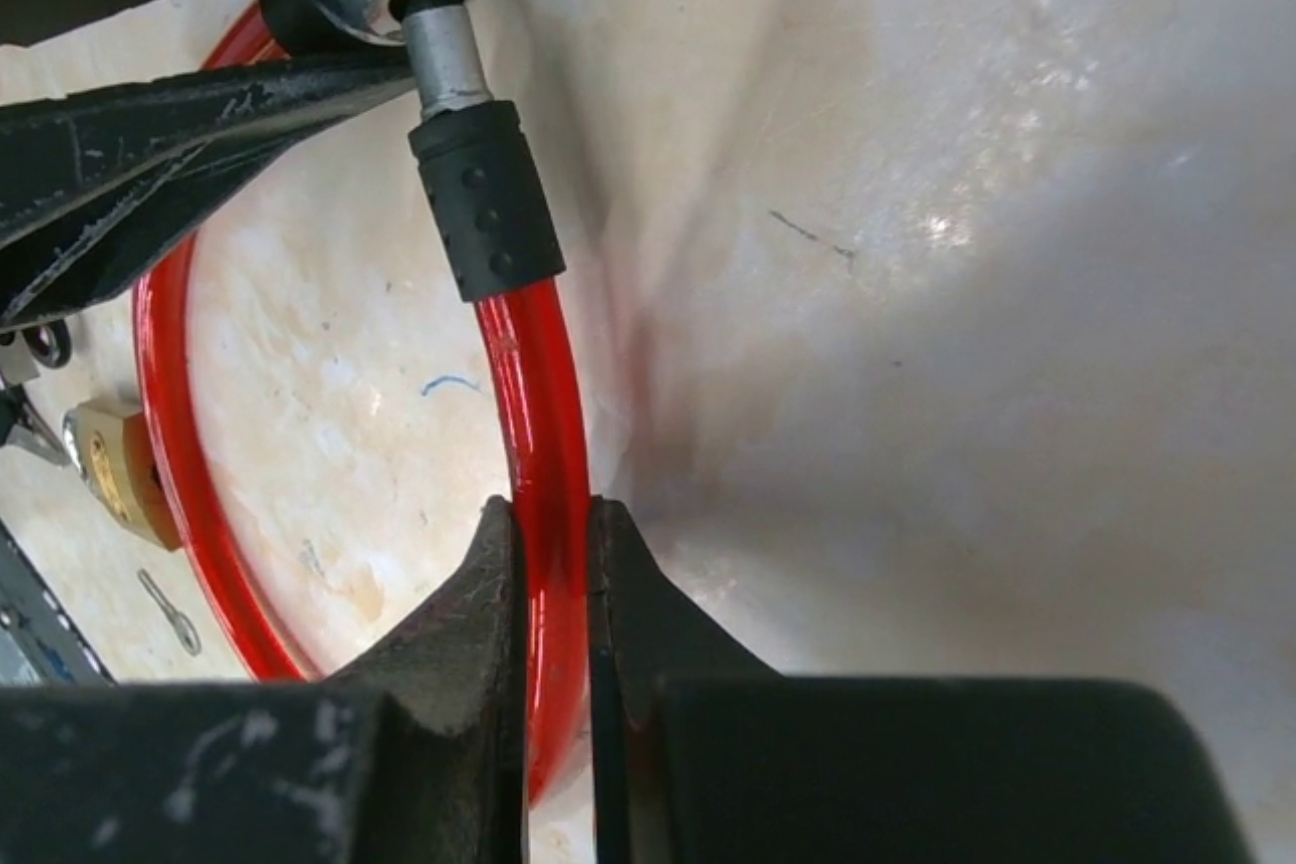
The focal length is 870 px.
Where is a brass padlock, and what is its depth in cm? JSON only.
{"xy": [109, 443], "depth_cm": 27.5}
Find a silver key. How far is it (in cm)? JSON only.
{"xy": [173, 613], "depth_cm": 34.5}
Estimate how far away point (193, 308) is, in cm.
23.6
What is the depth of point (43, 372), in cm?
34.7
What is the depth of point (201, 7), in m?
0.183
